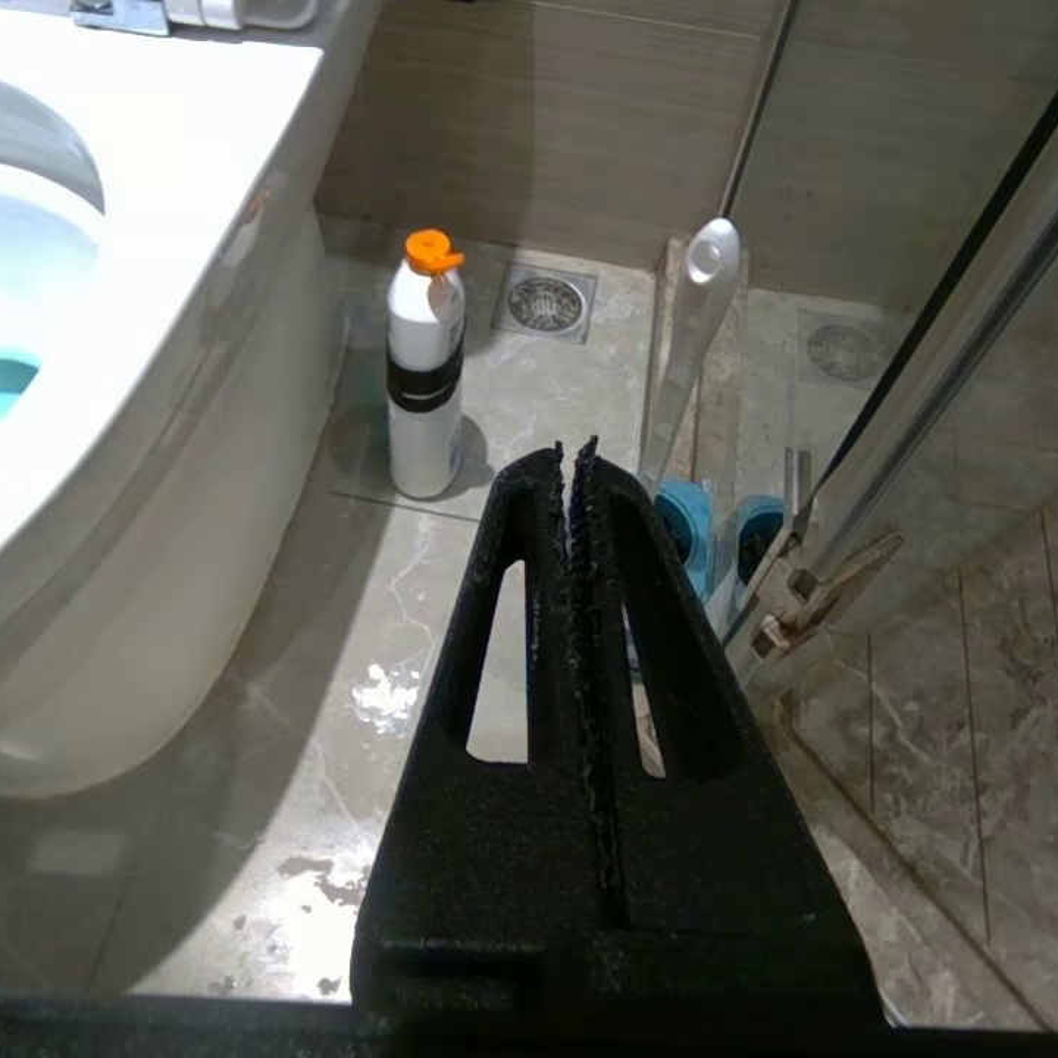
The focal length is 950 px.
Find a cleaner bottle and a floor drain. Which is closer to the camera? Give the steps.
Cleaner bottle: at (425, 385), depth ≈ 73.5 cm
Floor drain: at (544, 303), depth ≈ 101.3 cm
Compare the depths: 73.5 < 101.3
Answer: cleaner bottle
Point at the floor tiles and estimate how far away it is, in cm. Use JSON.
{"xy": [348, 619], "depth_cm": 80.5}
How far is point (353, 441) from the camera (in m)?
0.902
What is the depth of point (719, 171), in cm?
92.3
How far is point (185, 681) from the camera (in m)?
0.722
